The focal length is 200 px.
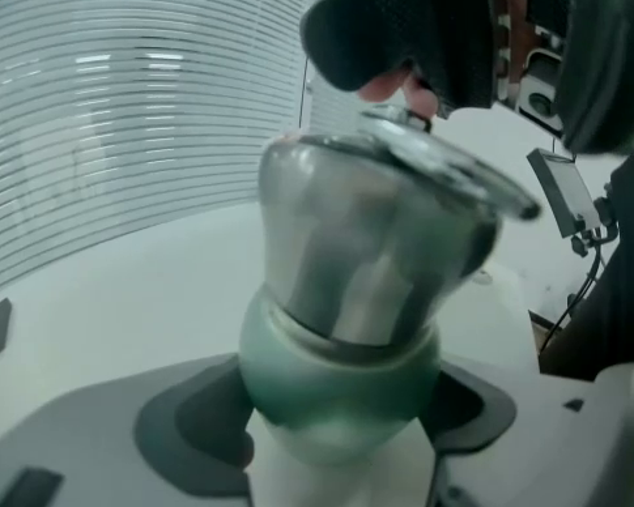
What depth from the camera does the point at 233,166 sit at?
0.45 m

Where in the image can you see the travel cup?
(362, 252)

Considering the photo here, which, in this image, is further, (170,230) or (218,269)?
(170,230)

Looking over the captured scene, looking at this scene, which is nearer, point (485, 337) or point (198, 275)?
point (485, 337)

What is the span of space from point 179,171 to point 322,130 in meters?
0.43

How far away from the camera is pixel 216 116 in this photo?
36.7cm

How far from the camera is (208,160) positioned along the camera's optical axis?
39.9 centimetres

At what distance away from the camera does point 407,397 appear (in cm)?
5.0

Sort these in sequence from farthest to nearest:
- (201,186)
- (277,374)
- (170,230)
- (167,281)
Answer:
(201,186) → (170,230) → (167,281) → (277,374)

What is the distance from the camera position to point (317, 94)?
1.624 feet

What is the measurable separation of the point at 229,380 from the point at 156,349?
132 millimetres

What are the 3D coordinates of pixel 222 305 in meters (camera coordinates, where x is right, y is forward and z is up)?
(-0.096, 0.189, -0.052)

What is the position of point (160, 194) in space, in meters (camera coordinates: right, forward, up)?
(-0.330, 0.351, 0.126)

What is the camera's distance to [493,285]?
239 millimetres

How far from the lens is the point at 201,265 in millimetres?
244

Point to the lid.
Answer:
(443,161)

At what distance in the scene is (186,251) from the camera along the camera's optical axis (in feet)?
0.89

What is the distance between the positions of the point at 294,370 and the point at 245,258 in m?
0.24

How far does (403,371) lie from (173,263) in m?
0.30
